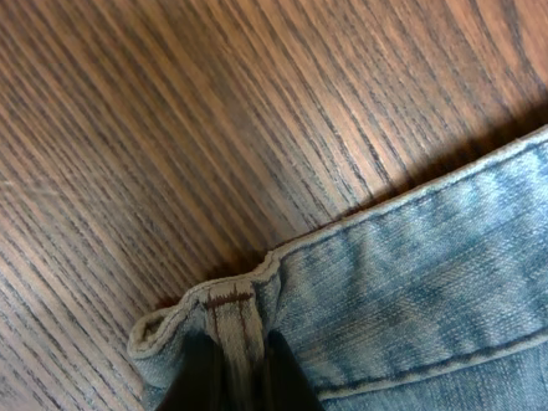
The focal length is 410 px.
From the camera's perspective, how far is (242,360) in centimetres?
8.9

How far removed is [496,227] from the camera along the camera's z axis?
103 millimetres

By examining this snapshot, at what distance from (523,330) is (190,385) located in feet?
0.291

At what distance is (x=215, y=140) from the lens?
9.5 cm

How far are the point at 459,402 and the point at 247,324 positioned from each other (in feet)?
0.204

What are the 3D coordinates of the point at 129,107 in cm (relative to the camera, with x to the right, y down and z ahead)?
(-3.4, -2.3, 9.2)

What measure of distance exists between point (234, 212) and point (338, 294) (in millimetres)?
33

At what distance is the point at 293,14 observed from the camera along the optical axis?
0.094m

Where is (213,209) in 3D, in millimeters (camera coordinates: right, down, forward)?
(-15, 1, 97)

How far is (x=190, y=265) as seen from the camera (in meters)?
0.098

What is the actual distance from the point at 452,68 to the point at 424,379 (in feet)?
0.257

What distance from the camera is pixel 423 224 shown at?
0.331 ft

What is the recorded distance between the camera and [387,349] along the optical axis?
104 millimetres

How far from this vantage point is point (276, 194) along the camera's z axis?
98 millimetres

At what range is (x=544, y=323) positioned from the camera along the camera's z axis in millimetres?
108

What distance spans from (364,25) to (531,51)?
0.042 metres

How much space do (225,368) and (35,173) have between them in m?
0.063

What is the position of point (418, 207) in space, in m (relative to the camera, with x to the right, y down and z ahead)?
(0.035, 0.001, 0.100)
